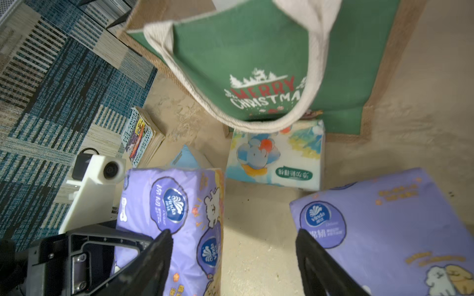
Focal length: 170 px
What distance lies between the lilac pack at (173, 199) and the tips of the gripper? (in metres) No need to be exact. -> Roughly 0.06 m.
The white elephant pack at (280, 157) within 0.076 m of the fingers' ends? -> nope
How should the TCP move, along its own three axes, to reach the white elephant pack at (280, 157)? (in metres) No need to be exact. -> Right by 0.06 m; down by 0.03 m; forward by 0.14 m.
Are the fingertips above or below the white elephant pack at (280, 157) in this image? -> Below.
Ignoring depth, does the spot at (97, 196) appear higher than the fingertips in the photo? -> Yep.
